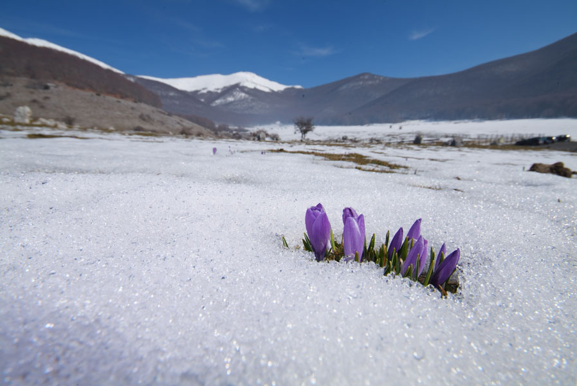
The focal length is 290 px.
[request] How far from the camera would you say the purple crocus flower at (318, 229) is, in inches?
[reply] Approx. 10 in.
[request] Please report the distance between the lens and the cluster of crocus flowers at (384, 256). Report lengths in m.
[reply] Approx. 0.27 m.
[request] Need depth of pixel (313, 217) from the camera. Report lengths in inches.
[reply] Approx. 11 in.
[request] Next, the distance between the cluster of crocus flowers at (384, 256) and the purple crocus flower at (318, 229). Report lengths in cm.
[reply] Approx. 7 cm.
